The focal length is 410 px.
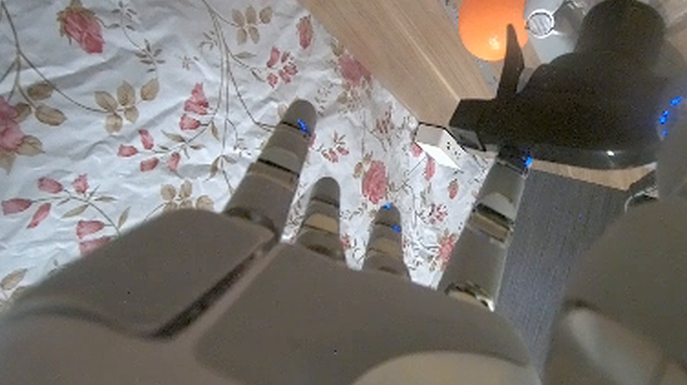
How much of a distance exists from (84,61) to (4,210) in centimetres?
14.9

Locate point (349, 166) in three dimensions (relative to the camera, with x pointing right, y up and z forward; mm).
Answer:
(17, 42, 722)

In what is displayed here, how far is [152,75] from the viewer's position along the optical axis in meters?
0.51

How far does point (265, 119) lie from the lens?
2.013 feet

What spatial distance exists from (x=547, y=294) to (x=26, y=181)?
178.3cm

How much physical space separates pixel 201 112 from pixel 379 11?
0.26m

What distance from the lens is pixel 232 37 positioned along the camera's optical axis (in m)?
0.56

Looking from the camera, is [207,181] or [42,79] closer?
[42,79]

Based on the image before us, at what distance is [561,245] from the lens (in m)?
1.74

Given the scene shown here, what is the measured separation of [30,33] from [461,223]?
0.87m

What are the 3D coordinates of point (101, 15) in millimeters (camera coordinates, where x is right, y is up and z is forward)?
(-239, 169, 478)

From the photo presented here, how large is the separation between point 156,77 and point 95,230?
16.8cm

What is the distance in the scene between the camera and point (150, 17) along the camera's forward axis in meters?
0.50

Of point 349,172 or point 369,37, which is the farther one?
point 349,172

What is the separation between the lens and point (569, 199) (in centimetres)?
179.2

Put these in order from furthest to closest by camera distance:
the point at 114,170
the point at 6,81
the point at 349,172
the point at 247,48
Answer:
1. the point at 349,172
2. the point at 247,48
3. the point at 114,170
4. the point at 6,81

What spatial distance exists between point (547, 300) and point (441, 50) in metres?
1.51

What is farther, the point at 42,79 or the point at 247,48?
the point at 247,48

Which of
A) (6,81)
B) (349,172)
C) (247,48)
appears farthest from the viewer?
(349,172)

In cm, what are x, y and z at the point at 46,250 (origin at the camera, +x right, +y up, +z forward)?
(-28.9, -5.3, 49.2)

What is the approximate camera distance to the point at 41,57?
456mm

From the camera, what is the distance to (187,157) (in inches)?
21.96

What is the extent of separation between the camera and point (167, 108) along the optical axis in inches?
20.85
